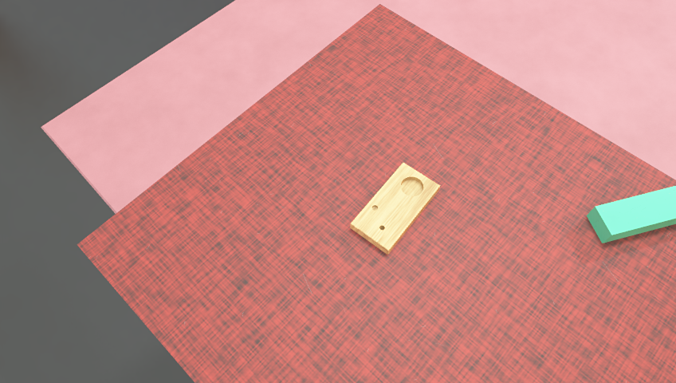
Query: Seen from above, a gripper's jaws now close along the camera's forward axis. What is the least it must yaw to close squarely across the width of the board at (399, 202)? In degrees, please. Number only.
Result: 51
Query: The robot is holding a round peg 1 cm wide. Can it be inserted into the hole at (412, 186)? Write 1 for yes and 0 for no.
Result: 1
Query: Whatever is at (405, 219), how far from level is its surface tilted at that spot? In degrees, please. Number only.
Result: 0
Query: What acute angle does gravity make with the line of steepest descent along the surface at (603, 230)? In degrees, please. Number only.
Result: 1
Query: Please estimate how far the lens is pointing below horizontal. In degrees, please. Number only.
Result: 61
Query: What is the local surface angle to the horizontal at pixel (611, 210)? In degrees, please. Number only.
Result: 0
